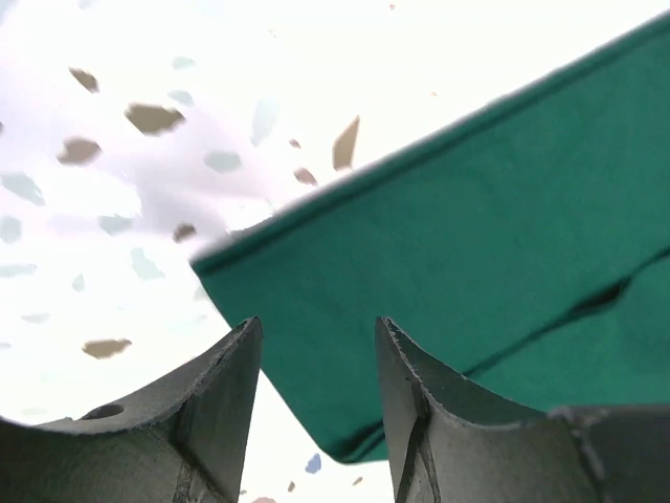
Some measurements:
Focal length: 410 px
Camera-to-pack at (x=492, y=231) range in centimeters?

24

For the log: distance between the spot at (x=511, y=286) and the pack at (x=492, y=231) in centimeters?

5

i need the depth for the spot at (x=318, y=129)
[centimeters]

18

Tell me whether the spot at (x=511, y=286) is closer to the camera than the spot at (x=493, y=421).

No

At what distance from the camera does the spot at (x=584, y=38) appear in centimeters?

20

